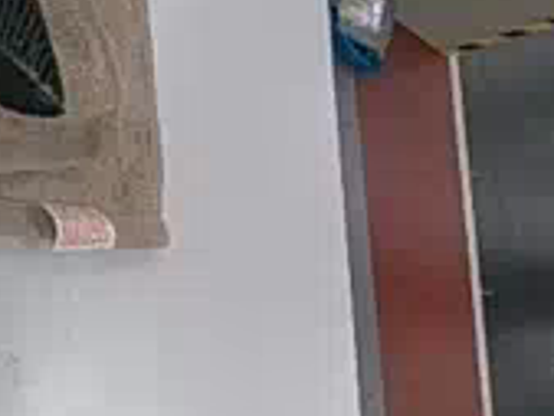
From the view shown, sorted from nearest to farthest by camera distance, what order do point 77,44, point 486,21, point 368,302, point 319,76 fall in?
point 77,44 → point 319,76 → point 368,302 → point 486,21

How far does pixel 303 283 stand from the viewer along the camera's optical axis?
45.1cm

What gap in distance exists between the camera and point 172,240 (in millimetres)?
366

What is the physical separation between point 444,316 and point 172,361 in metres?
2.458

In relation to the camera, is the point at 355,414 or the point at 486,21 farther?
the point at 486,21

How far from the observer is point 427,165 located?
2777mm

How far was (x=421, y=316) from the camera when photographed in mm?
2521

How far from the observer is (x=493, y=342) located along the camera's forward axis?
3.084m

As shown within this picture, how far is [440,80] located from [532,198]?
49.25 inches

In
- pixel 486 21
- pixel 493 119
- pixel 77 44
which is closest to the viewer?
pixel 77 44

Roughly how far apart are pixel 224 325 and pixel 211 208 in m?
0.065

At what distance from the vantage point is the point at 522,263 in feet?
11.723

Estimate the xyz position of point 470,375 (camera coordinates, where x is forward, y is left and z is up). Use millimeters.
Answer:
(2815, -795, -684)

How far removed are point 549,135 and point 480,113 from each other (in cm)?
124.2

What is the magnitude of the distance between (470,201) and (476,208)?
0.072 m

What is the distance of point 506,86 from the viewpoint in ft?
12.509

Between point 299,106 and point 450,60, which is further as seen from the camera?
point 450,60

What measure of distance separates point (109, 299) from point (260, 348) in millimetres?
110

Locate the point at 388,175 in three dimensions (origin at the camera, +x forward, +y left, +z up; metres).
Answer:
(2.476, -0.393, 0.112)

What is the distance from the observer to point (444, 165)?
290.2 cm

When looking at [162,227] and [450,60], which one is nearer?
[162,227]

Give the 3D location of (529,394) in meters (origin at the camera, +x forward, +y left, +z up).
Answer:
(3.368, -1.253, -0.924)

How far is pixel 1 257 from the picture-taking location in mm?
289
